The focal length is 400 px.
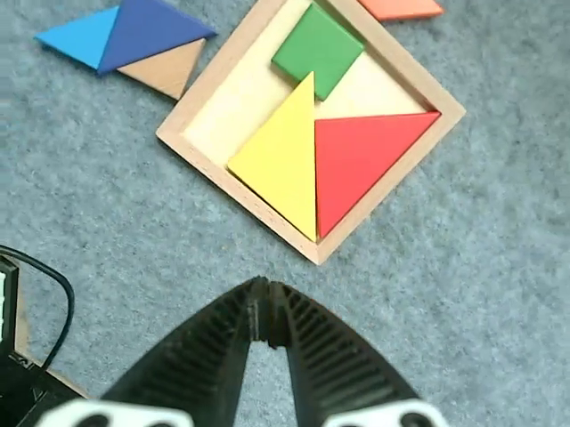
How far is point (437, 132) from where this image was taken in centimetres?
22.1

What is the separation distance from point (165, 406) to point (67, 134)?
197 mm

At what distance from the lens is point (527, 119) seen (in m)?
0.229

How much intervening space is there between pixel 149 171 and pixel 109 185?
0.024 meters

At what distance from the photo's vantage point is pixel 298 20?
8.28 inches

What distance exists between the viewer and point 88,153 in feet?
0.745

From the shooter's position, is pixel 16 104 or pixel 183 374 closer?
pixel 183 374

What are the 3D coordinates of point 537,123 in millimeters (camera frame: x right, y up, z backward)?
(138, 52, -229)

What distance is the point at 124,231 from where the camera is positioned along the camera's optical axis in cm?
23.9

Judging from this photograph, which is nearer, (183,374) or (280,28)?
(183,374)

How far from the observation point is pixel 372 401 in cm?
8.0

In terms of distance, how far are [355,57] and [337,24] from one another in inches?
0.72

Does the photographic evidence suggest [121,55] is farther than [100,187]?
No

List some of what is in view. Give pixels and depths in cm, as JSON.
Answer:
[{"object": "tray", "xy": [227, 102], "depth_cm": 22.0}]

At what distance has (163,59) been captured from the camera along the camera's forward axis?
20.8 centimetres

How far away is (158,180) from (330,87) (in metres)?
0.110

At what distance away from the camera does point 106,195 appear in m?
0.233

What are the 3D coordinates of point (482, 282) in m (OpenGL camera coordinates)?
(0.117, -0.043, -0.253)
